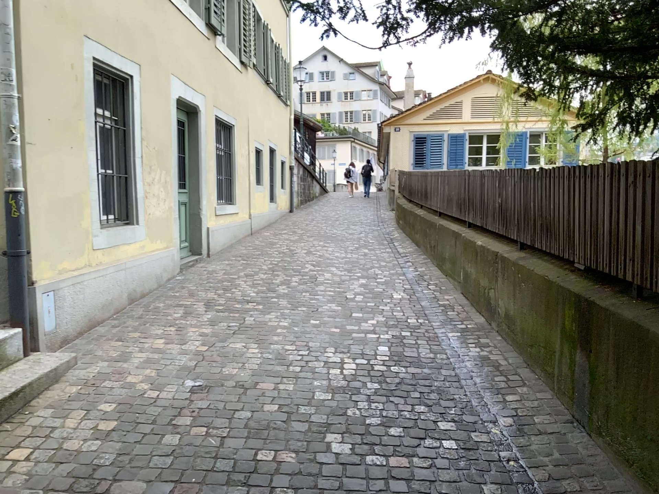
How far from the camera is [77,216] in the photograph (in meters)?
4.30

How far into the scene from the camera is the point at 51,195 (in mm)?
3910

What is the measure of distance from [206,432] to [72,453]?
633mm

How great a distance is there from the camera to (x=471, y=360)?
13.1 ft

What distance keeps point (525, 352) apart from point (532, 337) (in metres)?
0.26

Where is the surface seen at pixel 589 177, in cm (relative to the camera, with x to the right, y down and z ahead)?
(146, -38, 301)

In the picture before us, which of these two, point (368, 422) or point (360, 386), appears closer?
point (368, 422)

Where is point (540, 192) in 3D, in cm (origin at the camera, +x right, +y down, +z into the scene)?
(149, -37, 378)

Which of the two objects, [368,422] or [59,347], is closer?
[368,422]

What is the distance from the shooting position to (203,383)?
347 centimetres

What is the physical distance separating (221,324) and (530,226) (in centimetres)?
264

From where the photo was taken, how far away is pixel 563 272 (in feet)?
10.9

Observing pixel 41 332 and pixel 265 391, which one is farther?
pixel 41 332

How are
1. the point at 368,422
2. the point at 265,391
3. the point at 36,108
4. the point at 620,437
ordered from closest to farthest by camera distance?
the point at 620,437 < the point at 368,422 < the point at 265,391 < the point at 36,108

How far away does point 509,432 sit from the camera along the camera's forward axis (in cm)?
293

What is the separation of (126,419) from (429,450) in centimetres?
161

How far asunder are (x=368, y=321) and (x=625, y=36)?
2.96 m

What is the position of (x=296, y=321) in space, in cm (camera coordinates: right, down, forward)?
(-25, 66, 489)

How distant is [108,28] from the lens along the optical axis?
4.96 m

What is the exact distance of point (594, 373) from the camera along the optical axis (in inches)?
110

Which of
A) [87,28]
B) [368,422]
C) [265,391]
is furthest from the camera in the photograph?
[87,28]

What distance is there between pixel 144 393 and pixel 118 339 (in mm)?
1074

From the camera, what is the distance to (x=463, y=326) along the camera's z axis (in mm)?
4852
